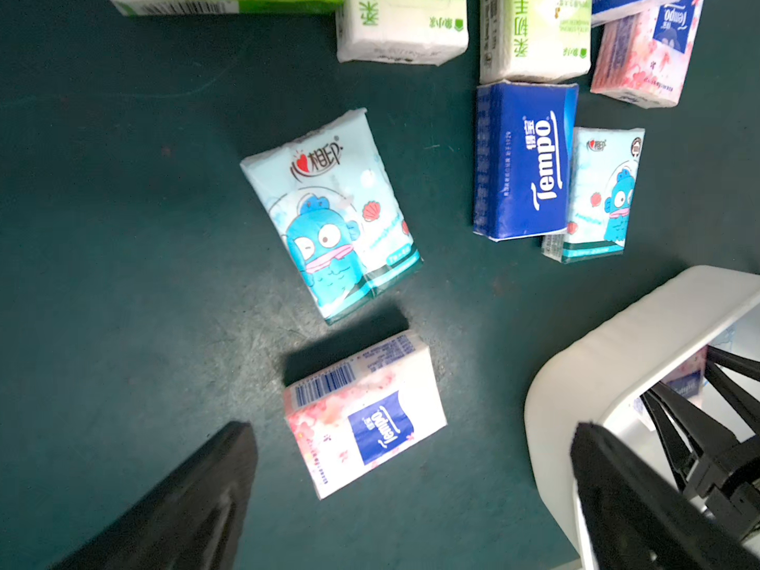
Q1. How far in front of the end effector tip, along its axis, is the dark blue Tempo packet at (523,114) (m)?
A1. About 0.116m.

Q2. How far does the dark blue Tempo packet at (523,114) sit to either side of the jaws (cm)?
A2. 5.2cm to the right, roughly.

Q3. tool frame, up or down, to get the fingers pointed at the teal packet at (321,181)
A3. Move the gripper up.

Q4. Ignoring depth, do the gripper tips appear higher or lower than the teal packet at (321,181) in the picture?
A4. The gripper tips are lower in the picture.

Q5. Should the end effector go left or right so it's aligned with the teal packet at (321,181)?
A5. I'm going with left.

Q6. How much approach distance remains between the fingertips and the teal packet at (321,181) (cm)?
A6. Close to 7.0cm.

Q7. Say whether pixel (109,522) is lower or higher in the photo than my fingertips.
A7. In the photo, pixel (109,522) appears lower than the fingertips.

